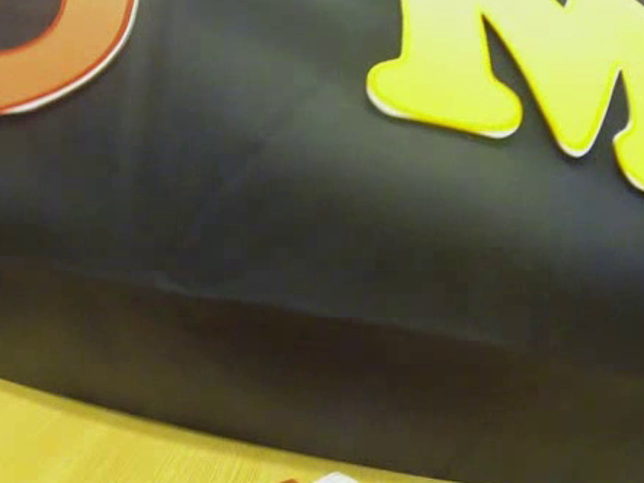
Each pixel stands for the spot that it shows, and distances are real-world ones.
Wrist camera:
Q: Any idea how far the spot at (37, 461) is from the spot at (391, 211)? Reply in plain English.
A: It comes to 15.2 inches.
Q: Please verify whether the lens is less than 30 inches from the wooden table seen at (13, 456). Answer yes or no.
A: yes
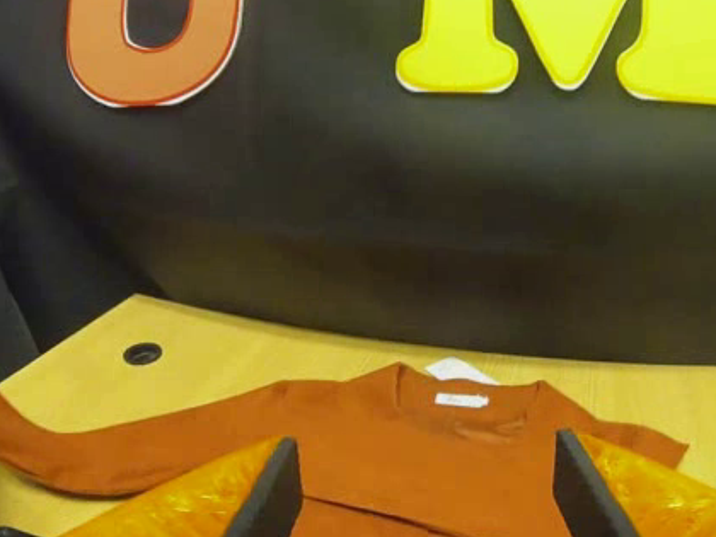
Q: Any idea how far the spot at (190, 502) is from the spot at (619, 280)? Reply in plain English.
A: It comes to 21.0 inches.
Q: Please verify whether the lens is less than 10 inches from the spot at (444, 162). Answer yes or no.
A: no
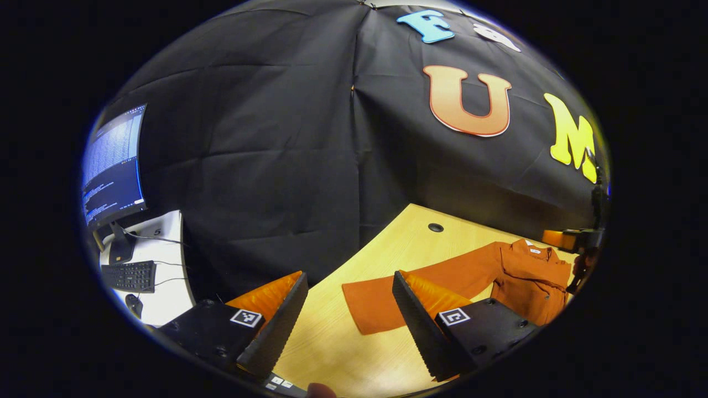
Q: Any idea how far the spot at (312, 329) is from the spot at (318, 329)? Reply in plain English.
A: It comes to 0.4 inches.
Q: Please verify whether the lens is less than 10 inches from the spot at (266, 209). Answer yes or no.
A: no
